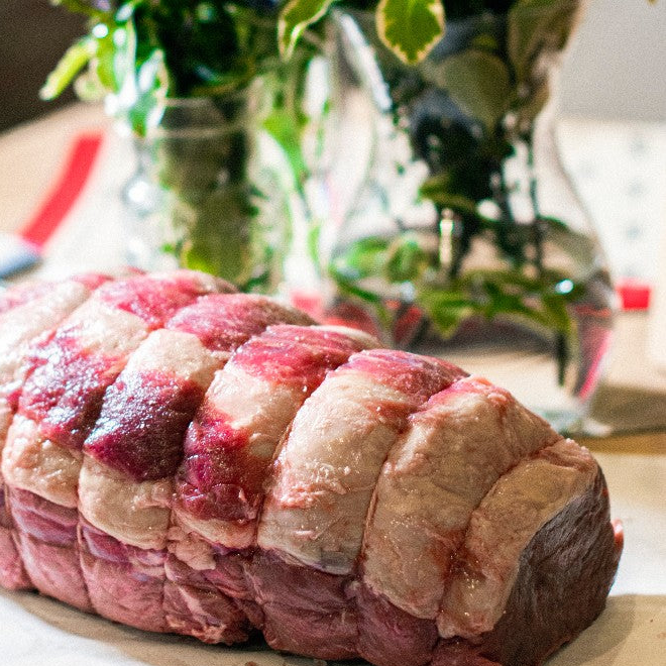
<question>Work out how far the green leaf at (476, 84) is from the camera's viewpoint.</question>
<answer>around 964 millimetres</answer>
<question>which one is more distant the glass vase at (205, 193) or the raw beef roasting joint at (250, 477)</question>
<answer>the glass vase</answer>
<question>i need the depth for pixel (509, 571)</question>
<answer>around 802 millimetres</answer>
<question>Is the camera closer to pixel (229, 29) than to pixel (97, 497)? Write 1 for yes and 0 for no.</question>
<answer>0</answer>
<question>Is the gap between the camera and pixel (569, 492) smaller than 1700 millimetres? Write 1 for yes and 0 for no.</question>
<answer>1</answer>
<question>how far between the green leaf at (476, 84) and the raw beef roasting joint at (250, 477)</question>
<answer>around 274 millimetres</answer>
